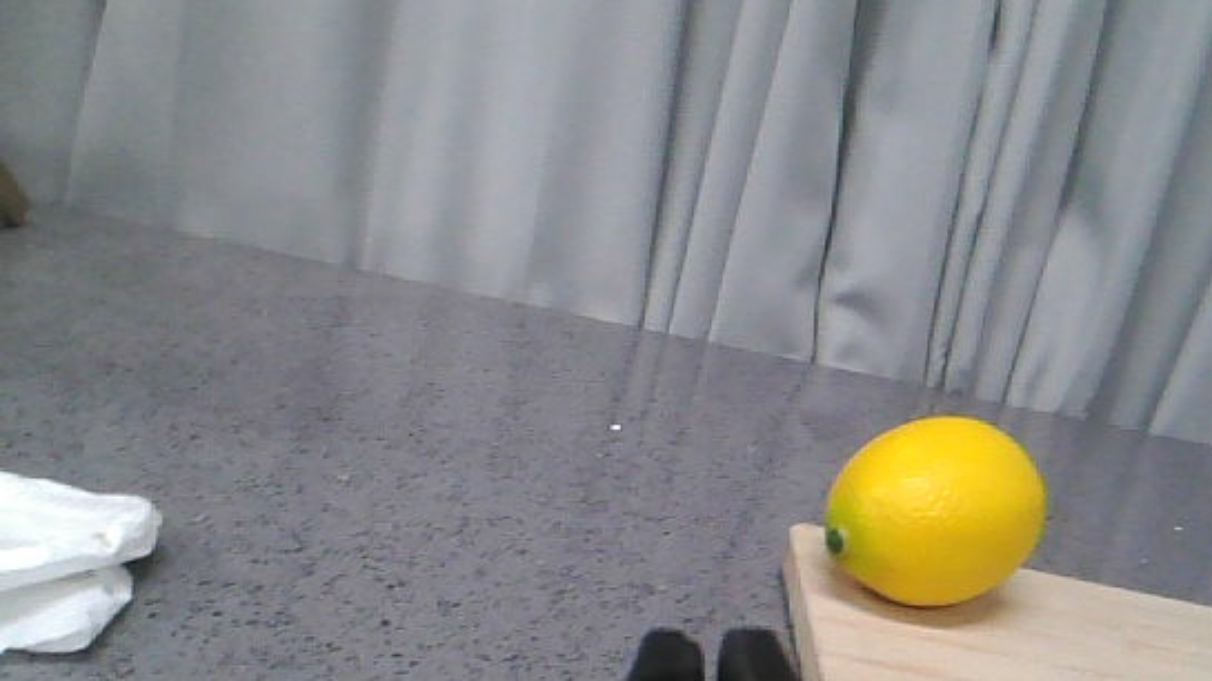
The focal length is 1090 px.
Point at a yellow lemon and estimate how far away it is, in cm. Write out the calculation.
Location: (937, 508)
Edges: (863, 584), (1011, 436)
Span in the image = √((1011 - 863)² + (584 - 436)²) = 209 px
Physical span ≈ 7.7 cm
Depth = focal length · physical span / span in the image = 1090 · 7.7 / 209 = 40.2 cm
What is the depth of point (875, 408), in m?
0.69
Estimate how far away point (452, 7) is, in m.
0.70
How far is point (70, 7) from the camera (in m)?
0.66
